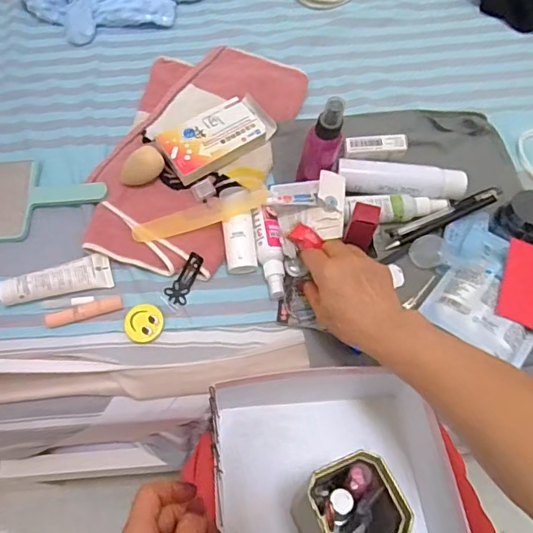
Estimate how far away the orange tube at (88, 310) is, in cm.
53.5
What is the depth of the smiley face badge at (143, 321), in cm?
52.7
